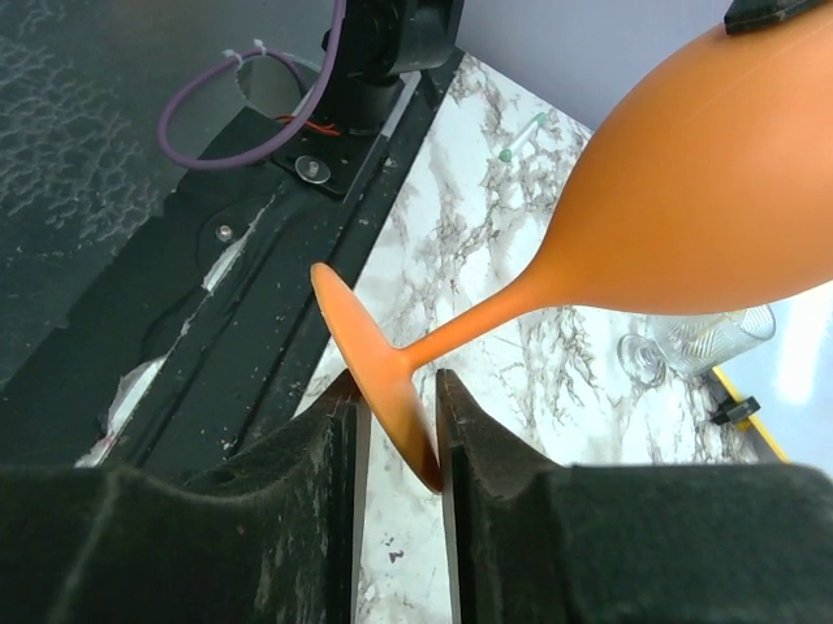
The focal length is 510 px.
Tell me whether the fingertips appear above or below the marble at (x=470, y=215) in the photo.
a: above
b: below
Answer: b
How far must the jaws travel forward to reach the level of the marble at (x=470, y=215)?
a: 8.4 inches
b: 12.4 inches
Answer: b
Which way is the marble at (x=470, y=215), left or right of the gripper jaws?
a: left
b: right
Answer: b
